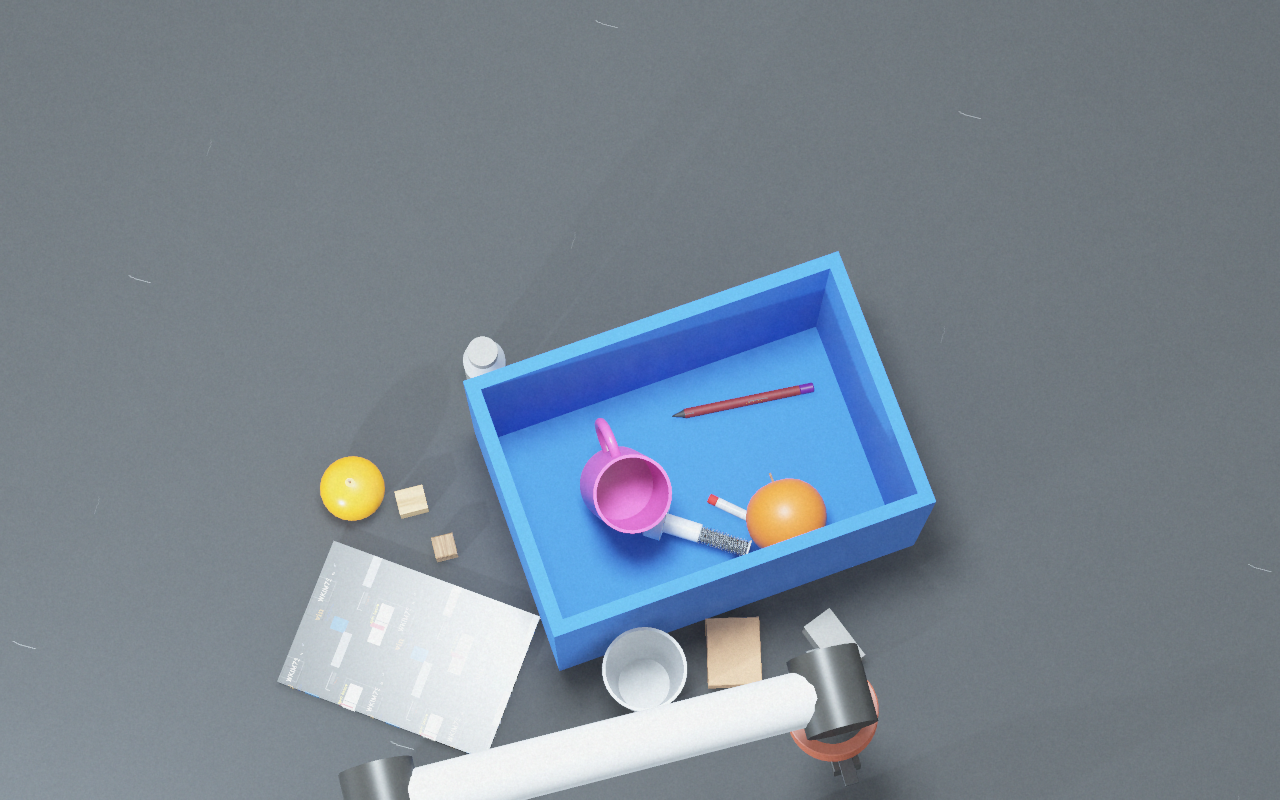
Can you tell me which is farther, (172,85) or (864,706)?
(172,85)

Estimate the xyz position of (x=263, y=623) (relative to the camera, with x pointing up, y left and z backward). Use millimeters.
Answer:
(-225, 378, -2911)

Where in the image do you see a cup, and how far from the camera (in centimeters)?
(644,668), 289.7 centimeters

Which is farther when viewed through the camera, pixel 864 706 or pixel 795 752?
pixel 795 752

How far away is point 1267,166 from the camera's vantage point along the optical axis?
3027 mm

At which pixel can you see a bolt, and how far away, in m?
(697, 534), 2.902 m

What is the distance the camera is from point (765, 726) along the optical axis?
2.480 metres

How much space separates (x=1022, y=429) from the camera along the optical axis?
2.960 metres

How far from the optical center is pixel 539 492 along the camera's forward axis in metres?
2.940

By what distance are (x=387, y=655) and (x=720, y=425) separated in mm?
410

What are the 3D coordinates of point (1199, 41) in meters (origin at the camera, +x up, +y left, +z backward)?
(0.379, -0.591, -3.059)

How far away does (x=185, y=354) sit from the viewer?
2.975m

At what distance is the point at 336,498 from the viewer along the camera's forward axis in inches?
113.60

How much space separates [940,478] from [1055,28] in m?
0.504

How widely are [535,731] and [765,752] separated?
9.05 inches

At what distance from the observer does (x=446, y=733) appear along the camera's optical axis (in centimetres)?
287.5

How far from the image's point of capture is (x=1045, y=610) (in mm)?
2917

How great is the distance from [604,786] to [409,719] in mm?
205
